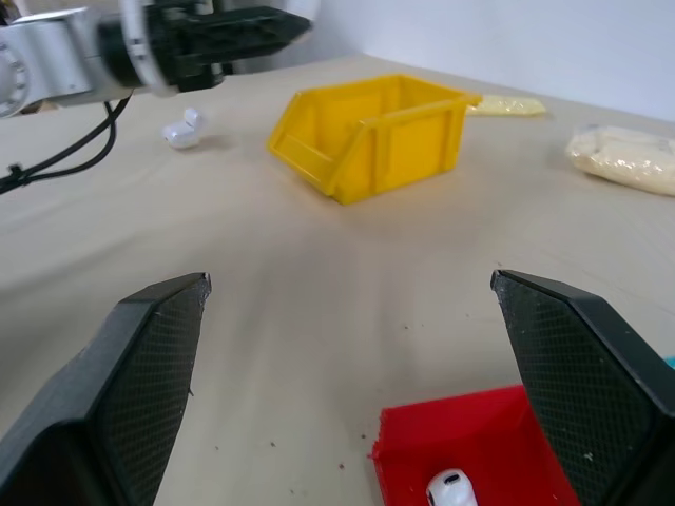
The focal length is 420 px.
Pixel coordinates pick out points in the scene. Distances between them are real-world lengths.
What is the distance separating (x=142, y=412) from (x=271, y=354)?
18.5cm

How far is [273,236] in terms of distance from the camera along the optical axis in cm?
35.3

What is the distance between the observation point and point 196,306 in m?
0.09

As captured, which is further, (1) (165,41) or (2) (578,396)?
(1) (165,41)

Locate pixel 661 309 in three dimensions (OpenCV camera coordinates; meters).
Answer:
(0.215, 0.038, 0.268)

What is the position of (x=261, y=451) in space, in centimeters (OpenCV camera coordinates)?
(-3.4, 9.6, 19.8)

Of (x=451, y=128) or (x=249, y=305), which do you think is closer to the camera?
(x=249, y=305)

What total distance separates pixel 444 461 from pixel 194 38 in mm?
284

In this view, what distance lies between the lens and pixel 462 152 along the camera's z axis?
19.52 inches

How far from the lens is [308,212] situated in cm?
38.5

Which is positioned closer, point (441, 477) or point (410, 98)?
point (441, 477)

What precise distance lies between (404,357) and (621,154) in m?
0.34

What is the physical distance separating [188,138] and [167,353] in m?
0.48

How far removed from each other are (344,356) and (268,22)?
0.710 feet

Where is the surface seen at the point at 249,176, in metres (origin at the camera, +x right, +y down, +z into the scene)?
(-0.090, -0.081, 0.452)

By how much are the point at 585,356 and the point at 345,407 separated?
6.54 inches

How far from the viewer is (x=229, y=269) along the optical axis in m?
0.32

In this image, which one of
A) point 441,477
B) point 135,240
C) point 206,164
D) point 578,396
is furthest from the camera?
point 206,164

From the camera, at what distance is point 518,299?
0.09m

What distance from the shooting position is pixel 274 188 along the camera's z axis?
0.43 metres

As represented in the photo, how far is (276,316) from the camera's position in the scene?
273mm

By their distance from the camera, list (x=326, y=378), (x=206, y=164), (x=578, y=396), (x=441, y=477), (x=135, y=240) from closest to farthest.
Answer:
(x=578, y=396) < (x=441, y=477) < (x=326, y=378) < (x=135, y=240) < (x=206, y=164)

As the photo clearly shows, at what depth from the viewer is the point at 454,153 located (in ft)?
1.43
